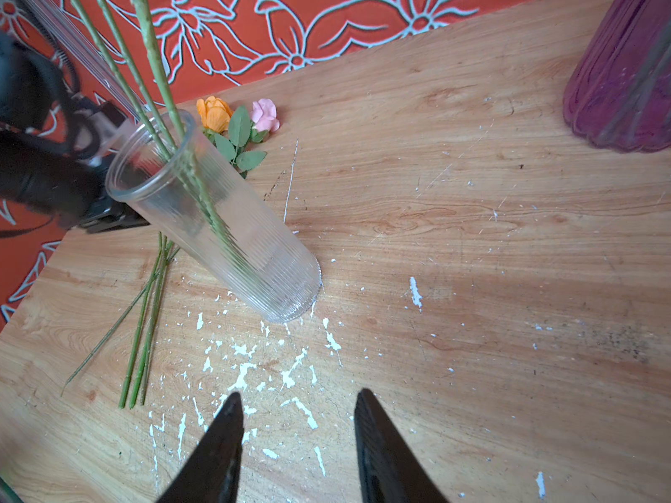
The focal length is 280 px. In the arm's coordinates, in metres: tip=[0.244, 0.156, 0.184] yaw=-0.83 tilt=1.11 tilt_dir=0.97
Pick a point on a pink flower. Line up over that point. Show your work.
Pink flower: at (264, 110)
Spot straight below the gripper: (388, 427)
Error right in the picture ≈ -0.113 m
Error up in the picture ≈ 0.402 m
Picture right, in the arm's axes = (cos(yaw), sin(yaw)) = (cos(-0.83), sin(-0.83)) = (0.675, -0.738)
Picture up, in the arm's axes = (-sin(yaw), cos(yaw)) = (0.738, 0.675)
Move = error right · picture right + error up · picture up = -0.113 · (0.675, -0.738) + 0.402 · (0.738, 0.675) = (0.220, 0.355) m
New position = tip + move = (0.244, 0.156) + (0.220, 0.355) = (0.464, 0.511) m
Length of the move = √(0.220² + 0.355²) = 0.418 m
Lined up already (within 0.02 m)? 0.418 ≥ 0.02, so no
